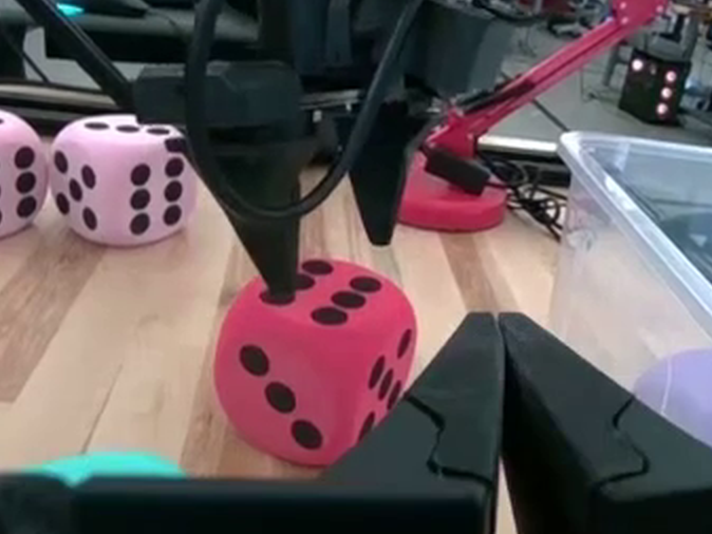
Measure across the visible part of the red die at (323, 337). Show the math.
Actual size: about 10.2 cm
Edge pixels: (266, 451), (359, 266)
Apparent size = sqrt((359 - 266)^2 + (451 - 266)^2) = 207 px
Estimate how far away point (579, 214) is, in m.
0.390
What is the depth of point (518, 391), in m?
0.085
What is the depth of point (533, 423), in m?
0.080
